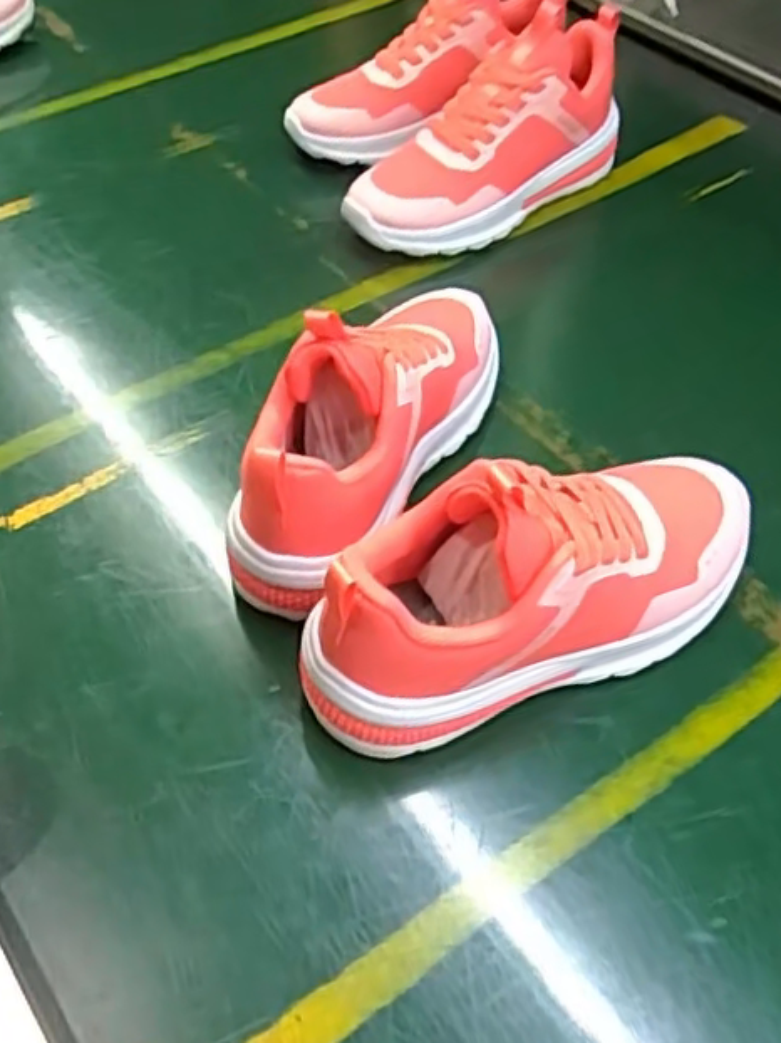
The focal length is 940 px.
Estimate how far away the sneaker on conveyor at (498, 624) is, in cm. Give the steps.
Edge pixels: (298, 664), (748, 493)
Physical size parallel to the image plane ≈ 21.7 cm
Apparent size = √((748 − 298)² + (664 − 493)²) = 481 px
Distance from the camera = focal length × physical size / apparent size = 940 × 21.7 / 481 = 42.4 cm
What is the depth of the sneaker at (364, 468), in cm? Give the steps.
Edge pixels: (443, 288), (289, 620)
Physical size parallel to the image plane ≈ 19.0 cm
Apparent size = √((443 − 289)² + (620 − 288)²) = 366 px
Distance from the camera = focal length × physical size / apparent size = 940 × 19.0 / 366 = 48.8 cm
